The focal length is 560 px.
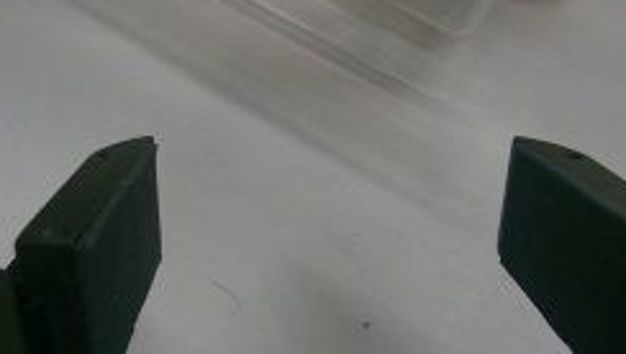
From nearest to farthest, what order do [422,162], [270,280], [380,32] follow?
[270,280], [422,162], [380,32]

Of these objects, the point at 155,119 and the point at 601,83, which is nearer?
the point at 155,119

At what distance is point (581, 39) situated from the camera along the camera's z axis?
203mm

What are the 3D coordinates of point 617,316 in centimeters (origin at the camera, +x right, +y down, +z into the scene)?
(3.9, 1.8, 7.6)

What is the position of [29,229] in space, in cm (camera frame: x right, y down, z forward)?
(-3.5, 0.7, 6.7)

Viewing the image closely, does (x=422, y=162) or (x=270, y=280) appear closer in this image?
(x=270, y=280)

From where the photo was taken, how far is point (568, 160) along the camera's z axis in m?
0.090

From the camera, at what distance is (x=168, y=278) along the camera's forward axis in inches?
5.55

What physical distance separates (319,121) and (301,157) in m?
0.014

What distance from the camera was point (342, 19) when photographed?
0.194 meters

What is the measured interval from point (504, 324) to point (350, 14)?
113 mm

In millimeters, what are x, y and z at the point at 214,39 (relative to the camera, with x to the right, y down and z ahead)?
(-33, -46, 183)

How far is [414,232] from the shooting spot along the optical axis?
0.156 meters

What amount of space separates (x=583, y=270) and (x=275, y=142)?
0.329 ft

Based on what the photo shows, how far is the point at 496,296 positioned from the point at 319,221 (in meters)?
0.050

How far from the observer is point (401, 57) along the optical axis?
18.8 centimetres

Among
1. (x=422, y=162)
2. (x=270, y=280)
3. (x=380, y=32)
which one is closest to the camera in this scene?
(x=270, y=280)

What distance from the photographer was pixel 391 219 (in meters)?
0.157

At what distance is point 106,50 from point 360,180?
0.301 ft

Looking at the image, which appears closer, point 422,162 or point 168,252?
point 168,252

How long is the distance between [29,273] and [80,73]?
4.71 inches

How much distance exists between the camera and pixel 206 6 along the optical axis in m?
0.190

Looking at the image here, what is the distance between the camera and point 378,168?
165mm
